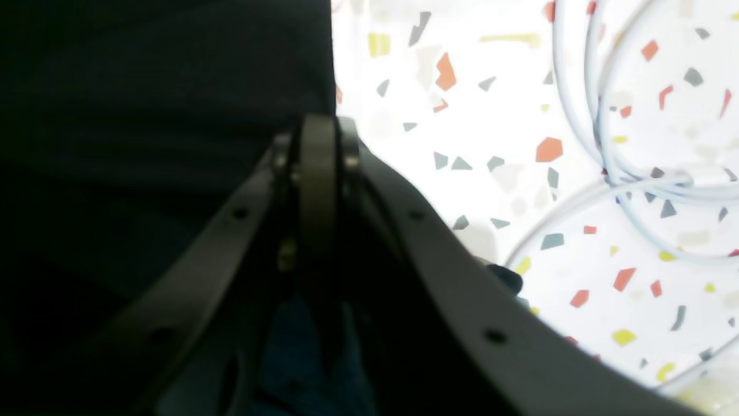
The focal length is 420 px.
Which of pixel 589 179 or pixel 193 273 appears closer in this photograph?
pixel 193 273

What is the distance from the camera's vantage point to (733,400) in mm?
257

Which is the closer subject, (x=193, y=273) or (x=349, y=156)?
(x=193, y=273)

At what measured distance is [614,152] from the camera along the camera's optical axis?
0.705ft

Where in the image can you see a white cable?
(603,139)

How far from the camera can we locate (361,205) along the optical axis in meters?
0.091

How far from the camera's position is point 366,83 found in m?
0.187

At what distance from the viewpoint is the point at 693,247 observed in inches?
9.26

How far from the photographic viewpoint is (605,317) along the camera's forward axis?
23.7 cm

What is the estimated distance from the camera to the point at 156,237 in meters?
0.162

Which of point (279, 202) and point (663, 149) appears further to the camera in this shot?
point (663, 149)

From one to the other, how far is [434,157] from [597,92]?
8.2 cm

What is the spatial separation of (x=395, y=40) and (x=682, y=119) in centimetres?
14.5

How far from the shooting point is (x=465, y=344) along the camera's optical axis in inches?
2.25

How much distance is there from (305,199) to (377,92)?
0.356 feet

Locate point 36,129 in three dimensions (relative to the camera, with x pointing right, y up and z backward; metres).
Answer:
(-0.127, 0.030, -0.147)

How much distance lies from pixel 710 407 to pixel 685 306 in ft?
0.197

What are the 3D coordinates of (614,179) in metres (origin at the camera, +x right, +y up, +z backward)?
(0.118, 0.015, -0.218)
